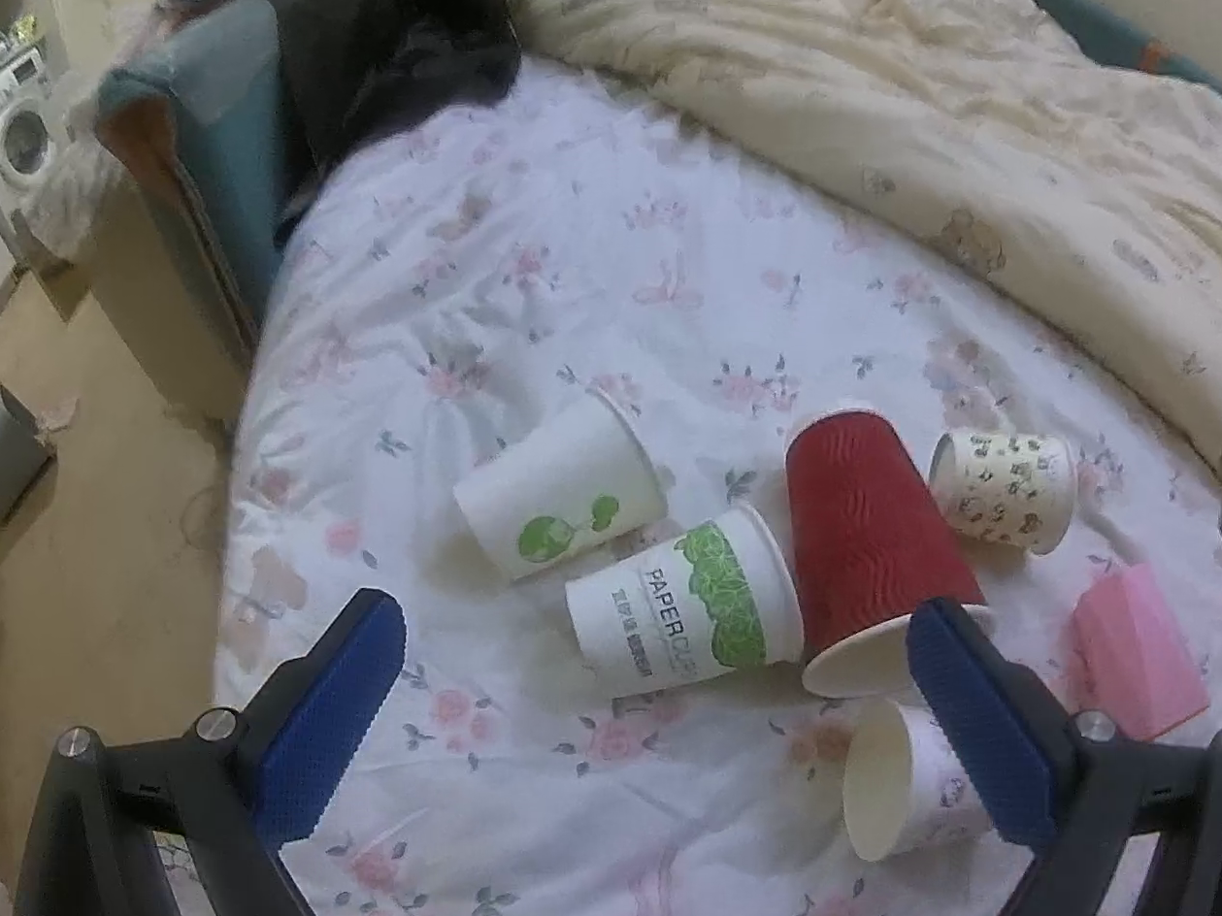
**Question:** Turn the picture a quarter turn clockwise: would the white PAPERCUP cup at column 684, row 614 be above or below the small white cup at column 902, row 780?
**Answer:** above

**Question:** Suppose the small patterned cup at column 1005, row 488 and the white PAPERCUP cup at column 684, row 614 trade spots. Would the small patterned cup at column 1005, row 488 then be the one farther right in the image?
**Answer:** no

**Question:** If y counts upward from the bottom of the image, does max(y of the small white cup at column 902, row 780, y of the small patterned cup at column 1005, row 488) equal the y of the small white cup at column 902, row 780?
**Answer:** no

